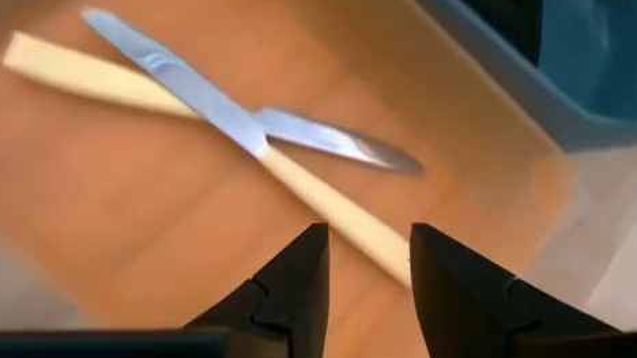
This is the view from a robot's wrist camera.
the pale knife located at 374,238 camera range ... 23cm
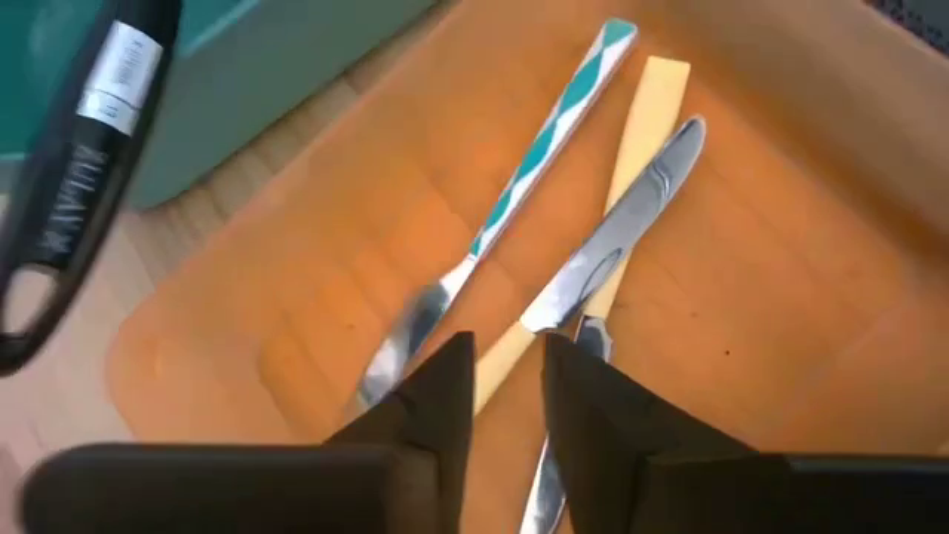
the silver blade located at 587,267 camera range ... 19cm
